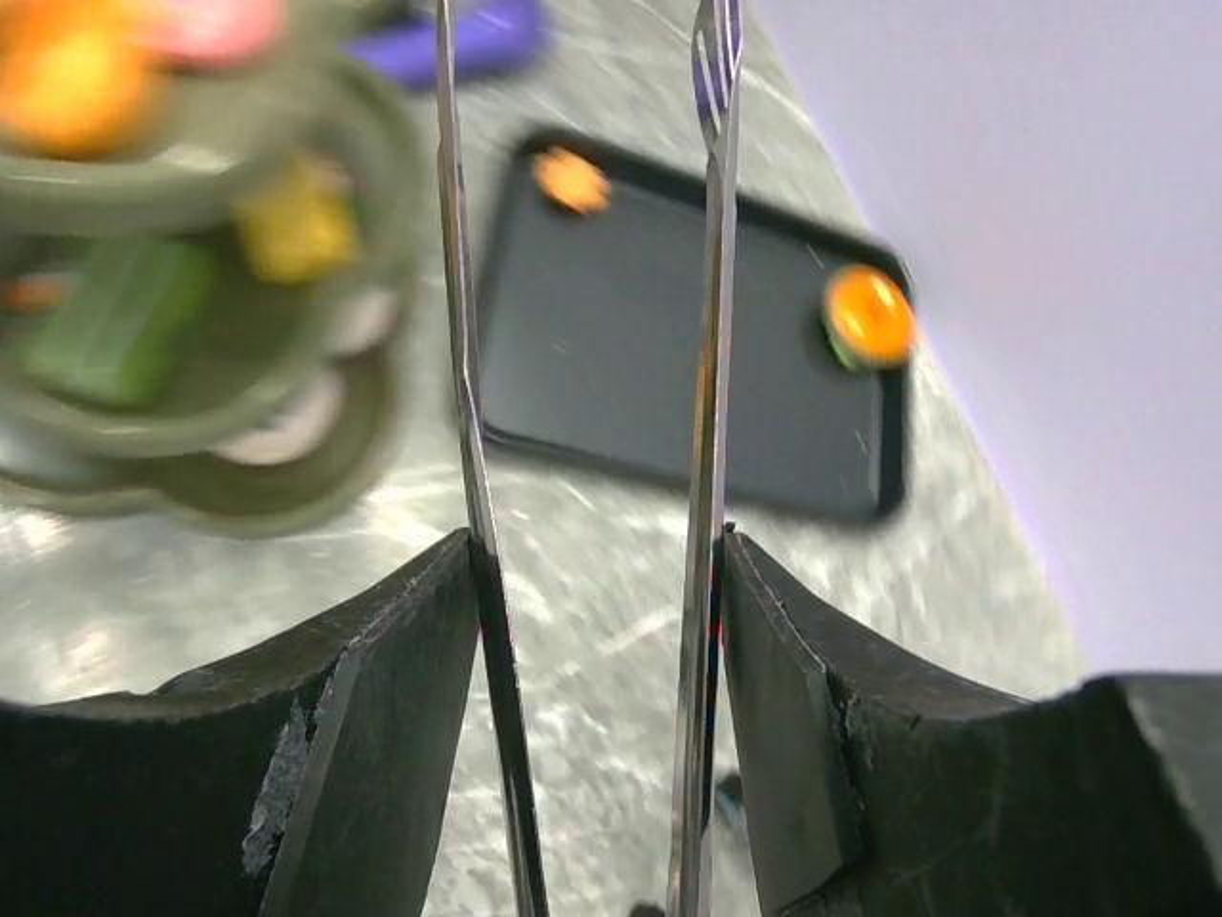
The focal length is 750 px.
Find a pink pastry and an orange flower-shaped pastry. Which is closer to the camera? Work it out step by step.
Pink pastry: at (201, 33), depth: about 20.7 cm
Orange flower-shaped pastry: at (575, 182), depth: about 53.4 cm
Compare the depths: 20.7 < 53.4
Closer to the camera: pink pastry
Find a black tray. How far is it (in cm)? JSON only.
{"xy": [587, 300], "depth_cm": 53.0}
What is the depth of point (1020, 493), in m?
0.616
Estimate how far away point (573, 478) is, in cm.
49.7
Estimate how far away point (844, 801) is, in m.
0.061
